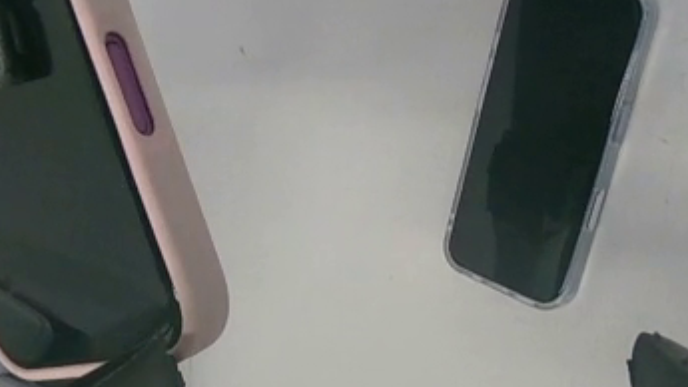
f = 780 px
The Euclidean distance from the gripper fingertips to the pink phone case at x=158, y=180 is 56 mm.
